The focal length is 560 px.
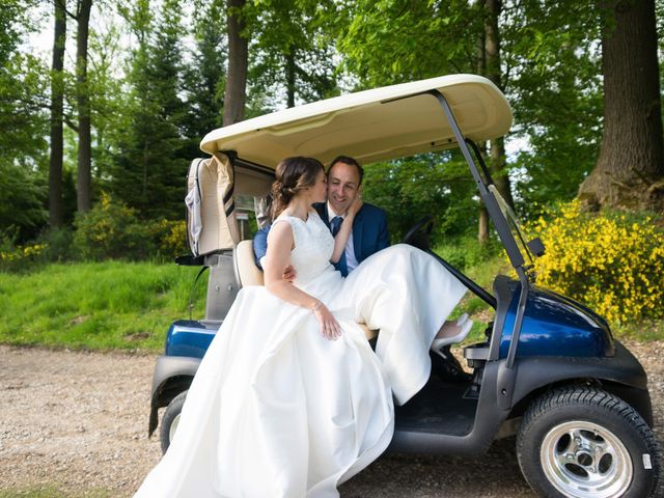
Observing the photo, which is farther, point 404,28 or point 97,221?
point 97,221

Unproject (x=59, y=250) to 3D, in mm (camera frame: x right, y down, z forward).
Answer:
(-6222, 36, 12812)

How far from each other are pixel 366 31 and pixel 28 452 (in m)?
5.51

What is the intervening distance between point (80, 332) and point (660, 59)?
12.5 m

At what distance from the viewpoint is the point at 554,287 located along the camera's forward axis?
5.84 metres

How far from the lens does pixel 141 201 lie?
55.9 feet

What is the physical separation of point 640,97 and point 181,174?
45.1ft

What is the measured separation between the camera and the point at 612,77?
702 centimetres

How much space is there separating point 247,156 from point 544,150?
7.60 meters

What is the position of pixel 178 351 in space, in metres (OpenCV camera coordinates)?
(-0.81, 0.54, 2.98)

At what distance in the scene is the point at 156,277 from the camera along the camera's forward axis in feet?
29.9

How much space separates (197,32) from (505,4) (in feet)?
24.0

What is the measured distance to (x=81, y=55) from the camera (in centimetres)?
1423

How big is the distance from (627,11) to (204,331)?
6.67 meters

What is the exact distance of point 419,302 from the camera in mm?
2834

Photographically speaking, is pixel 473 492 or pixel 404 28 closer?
pixel 473 492

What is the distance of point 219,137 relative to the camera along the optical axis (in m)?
2.89

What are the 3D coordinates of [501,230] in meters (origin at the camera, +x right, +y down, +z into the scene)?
(0.78, -0.08, 2.58)

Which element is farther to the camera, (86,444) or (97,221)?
(97,221)

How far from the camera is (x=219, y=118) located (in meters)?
18.7

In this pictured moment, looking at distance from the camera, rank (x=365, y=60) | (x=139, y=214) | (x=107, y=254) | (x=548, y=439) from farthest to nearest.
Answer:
(x=139, y=214), (x=107, y=254), (x=365, y=60), (x=548, y=439)

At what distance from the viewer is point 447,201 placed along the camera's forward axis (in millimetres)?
12820

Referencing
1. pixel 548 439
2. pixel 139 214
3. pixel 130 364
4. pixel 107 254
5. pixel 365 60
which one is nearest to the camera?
pixel 548 439
